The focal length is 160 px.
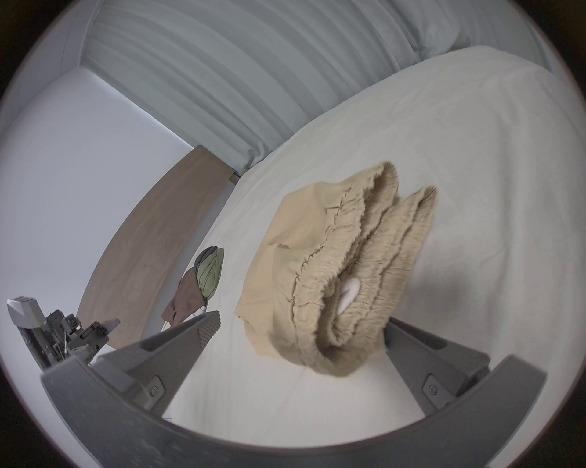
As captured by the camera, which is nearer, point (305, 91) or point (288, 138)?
point (305, 91)

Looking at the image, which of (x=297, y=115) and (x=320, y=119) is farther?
(x=297, y=115)

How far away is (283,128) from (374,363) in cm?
117.9

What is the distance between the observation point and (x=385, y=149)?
23.8 centimetres

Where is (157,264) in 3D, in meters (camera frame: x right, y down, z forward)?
(-0.779, 0.169, 0.731)

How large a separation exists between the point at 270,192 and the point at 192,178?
86.4cm

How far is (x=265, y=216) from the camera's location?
1.421 feet

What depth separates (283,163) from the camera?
63.5 cm

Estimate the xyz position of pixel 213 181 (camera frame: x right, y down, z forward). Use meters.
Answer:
(-0.618, -0.415, 1.122)

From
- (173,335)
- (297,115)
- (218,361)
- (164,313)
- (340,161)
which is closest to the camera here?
(173,335)

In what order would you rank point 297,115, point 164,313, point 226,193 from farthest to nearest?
point 226,193 > point 297,115 > point 164,313

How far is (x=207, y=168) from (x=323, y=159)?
1092mm

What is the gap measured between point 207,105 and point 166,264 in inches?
42.89

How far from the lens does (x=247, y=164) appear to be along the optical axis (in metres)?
1.180

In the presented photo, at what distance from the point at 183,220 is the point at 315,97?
43.73 inches

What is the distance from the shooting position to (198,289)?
42.3 cm

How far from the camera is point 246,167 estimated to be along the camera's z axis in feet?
3.938

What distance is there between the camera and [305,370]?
0.136 metres

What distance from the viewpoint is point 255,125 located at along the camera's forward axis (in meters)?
0.950

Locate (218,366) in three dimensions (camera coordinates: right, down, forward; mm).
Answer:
(-139, 246, 226)

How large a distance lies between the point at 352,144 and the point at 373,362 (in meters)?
0.398

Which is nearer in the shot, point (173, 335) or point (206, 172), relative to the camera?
point (173, 335)

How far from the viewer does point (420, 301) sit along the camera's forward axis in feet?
0.334
